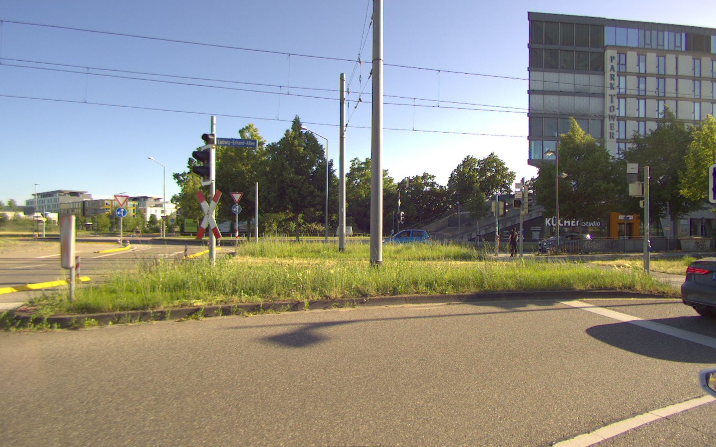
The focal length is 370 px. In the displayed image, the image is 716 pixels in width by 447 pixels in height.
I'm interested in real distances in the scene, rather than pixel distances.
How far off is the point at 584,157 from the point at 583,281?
2893 centimetres

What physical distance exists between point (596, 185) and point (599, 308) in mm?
30723

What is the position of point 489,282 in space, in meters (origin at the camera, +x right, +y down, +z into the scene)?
(2.69, 1.13, 7.64)

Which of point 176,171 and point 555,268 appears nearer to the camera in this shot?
point 555,268

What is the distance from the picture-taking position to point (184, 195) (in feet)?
153

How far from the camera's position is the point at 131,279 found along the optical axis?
20.4 ft

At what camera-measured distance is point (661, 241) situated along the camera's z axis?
23024 mm

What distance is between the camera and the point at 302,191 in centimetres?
3560

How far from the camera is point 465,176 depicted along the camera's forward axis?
7409 cm

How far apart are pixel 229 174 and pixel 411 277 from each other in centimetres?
3751

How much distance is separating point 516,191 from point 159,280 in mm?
16993

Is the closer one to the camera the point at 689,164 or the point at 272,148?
the point at 689,164

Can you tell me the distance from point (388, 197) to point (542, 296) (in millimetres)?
66163

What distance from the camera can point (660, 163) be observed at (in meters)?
33.8

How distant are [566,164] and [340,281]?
33.5 metres

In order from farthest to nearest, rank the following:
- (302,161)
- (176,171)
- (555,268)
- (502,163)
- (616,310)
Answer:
(502,163), (176,171), (302,161), (555,268), (616,310)

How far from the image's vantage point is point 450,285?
7453 mm

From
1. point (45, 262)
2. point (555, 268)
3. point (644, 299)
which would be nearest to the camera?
point (644, 299)

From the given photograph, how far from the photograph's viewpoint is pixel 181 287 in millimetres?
6010

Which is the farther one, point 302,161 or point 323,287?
point 302,161

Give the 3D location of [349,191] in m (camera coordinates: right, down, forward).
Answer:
(-2.25, -6.74, 74.47)

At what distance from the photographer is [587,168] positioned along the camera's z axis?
3281cm

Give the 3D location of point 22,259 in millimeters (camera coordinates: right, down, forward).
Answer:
(-11013, 1039, 11966)
